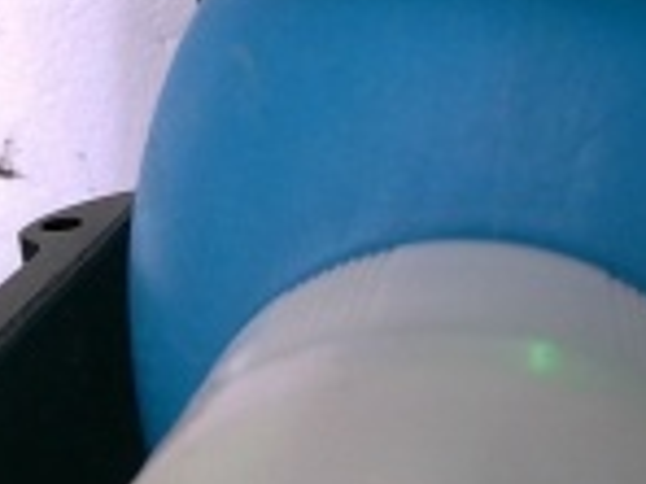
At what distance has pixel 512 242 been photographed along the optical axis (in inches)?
2.86

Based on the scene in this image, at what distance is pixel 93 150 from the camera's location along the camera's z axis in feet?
1.006

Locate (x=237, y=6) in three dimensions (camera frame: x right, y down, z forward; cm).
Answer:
(-0.7, -2.1, 8.6)

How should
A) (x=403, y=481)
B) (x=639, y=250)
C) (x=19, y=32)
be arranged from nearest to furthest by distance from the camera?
(x=403, y=481) → (x=639, y=250) → (x=19, y=32)

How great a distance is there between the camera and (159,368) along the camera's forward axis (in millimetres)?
89

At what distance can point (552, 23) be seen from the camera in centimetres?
7.6

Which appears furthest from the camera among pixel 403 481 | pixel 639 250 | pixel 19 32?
pixel 19 32

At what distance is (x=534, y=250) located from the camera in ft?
0.235

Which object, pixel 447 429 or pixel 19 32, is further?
pixel 19 32

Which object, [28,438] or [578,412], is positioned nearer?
[578,412]

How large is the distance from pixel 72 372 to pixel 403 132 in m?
0.040

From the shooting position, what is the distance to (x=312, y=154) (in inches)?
3.13

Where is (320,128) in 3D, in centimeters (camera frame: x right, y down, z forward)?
(0.0, -0.9, 8.0)

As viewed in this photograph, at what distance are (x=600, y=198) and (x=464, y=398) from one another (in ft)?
0.082

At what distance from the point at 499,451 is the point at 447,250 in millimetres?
21

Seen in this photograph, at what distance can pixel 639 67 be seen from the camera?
75 mm

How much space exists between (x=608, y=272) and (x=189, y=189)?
3.7 centimetres

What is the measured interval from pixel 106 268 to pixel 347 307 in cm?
4.1

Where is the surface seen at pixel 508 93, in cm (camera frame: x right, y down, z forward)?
(1.5, -1.2, 7.5)

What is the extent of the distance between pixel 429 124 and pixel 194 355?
0.029 metres

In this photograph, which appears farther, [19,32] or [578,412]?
[19,32]

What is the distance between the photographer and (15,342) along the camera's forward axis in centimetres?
8.6

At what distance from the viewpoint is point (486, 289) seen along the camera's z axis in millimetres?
66
